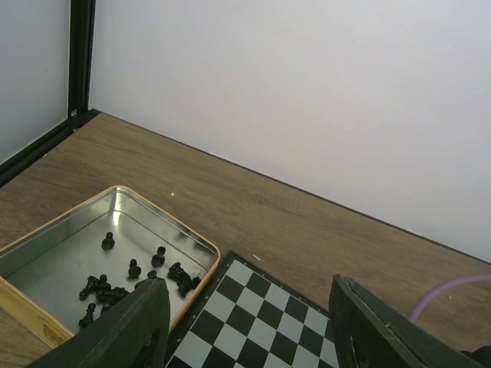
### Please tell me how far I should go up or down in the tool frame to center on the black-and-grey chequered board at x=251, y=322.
Down by 24.7 centimetres.

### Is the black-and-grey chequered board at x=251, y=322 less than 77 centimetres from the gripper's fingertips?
Yes.

